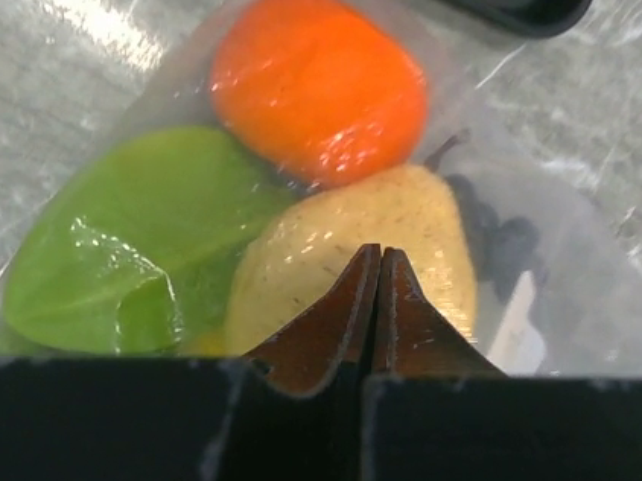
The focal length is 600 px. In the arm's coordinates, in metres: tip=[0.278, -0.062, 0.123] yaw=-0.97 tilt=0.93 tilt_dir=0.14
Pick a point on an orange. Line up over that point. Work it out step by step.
Orange: pixel (317, 90)
Spot straight below the gripper: (347, 246)
Offset right in the image ~ -0.002 m
Offset up in the image ~ 0.045 m
Image right, in the arm's axes = (cos(yaw), sin(yaw)) = (cos(-0.97), sin(-0.97)) = (0.565, -0.825)
Image up, in the arm's axes = (-sin(yaw), cos(yaw)) = (0.825, 0.565)
Move = offset right * image right + offset up * image up = -0.002 * (0.565, -0.825) + 0.045 * (0.825, 0.565) = (0.036, 0.027) m
Goal = tip + move = (0.278, -0.062) + (0.036, 0.027) = (0.314, -0.035) m
Distance to move = sqrt(0.036**2 + 0.027**2) = 0.045 m
Lined up to begin with (within 0.02 m)? 0.045 >= 0.02, so no
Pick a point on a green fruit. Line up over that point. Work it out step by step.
Green fruit: pixel (125, 265)
Spot straight below the gripper: (347, 246)
Offset right in the image ~ -0.056 m
Offset up in the image ~ -0.005 m
Image right, in the arm's axes = (cos(yaw), sin(yaw)) = (cos(-0.97), sin(-0.97)) = (0.565, -0.825)
Image up, in the arm's axes = (-sin(yaw), cos(yaw)) = (0.825, 0.565)
Move = offset right * image right + offset up * image up = -0.056 * (0.565, -0.825) + (-0.005) * (0.825, 0.565) = (-0.036, 0.043) m
Goal = tip + move = (0.278, -0.062) + (-0.036, 0.043) = (0.242, -0.019) m
Distance to move = sqrt((-0.036)**2 + 0.043**2) = 0.056 m
Lined up to begin with (within 0.02 m)? 0.056 >= 0.02, so no
